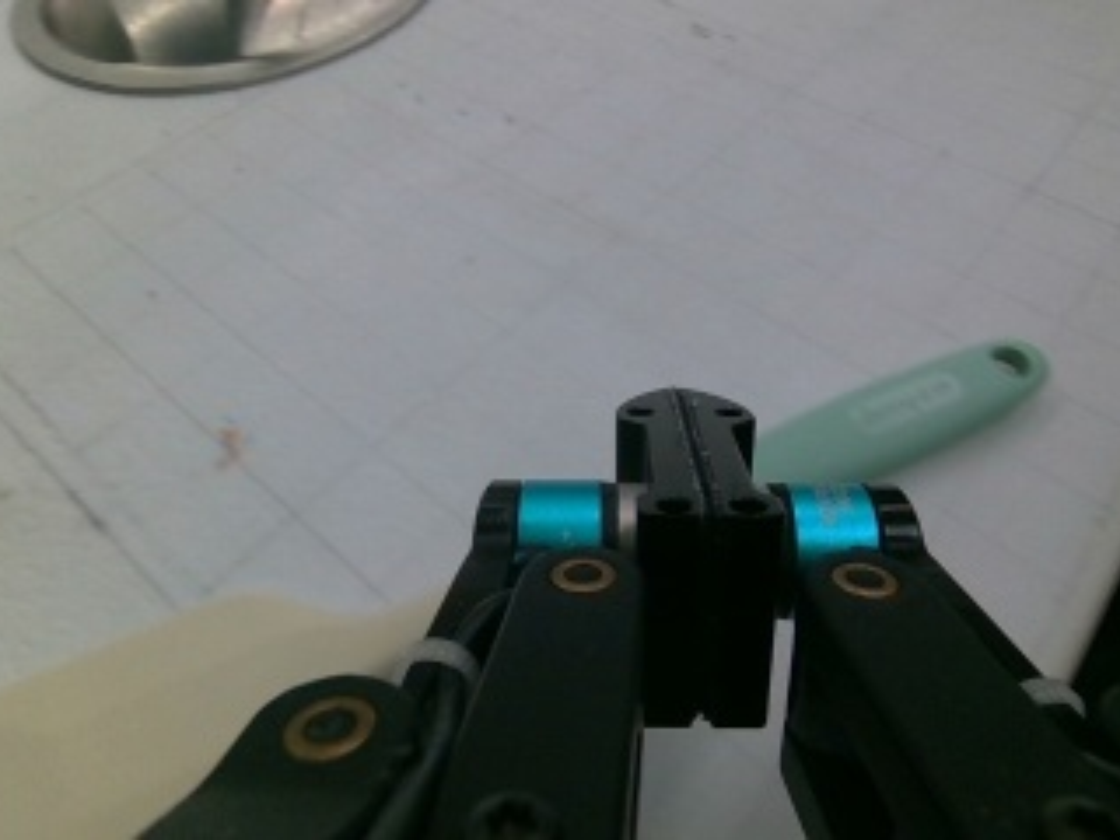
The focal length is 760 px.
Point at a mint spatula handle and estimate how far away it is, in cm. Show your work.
Pixel: (908, 414)
Edge pixels: (883, 380), (917, 457)
Apparent span = √((917 − 883)² + (457 − 380)²) = 84 px
Actual span ≈ 1.7 cm
Depth = focal length × actual span / apparent span = 760 × 1.7 / 84 = 15.4 cm
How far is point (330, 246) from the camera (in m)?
0.188
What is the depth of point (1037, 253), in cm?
18.1
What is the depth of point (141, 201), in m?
0.200
